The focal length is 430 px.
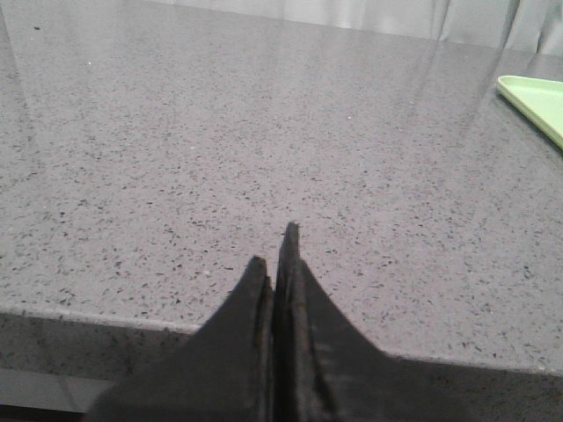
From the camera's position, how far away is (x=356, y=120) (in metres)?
0.372

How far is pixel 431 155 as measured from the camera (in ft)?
1.088

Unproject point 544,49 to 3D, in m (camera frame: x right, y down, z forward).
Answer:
(0.441, -0.238, 0.729)

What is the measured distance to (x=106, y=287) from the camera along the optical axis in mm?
182

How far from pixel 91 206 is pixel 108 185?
0.071ft

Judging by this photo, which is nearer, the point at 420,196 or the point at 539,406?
the point at 539,406

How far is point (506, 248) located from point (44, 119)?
0.310 metres

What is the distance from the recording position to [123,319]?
0.169 m

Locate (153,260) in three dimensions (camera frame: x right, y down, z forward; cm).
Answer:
(-5.9, 3.2, 19.9)

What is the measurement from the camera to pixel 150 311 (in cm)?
17.4

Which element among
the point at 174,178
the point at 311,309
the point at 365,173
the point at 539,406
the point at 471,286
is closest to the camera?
the point at 311,309

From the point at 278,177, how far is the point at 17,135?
0.172 metres

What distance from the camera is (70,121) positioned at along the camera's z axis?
1.012ft

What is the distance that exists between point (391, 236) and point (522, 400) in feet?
0.304

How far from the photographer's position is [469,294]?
20.5 cm

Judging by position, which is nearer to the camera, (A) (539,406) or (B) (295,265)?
(B) (295,265)

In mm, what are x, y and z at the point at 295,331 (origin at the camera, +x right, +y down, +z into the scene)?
(2, 27, 82)

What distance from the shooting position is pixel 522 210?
0.278 meters

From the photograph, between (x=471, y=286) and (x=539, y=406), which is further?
(x=471, y=286)

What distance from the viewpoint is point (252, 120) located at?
1.146 ft

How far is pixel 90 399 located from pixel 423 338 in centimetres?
14.3

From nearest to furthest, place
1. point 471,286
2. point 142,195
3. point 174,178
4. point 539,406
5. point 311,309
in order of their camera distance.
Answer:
1. point 311,309
2. point 539,406
3. point 471,286
4. point 142,195
5. point 174,178

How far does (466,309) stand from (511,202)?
0.119m
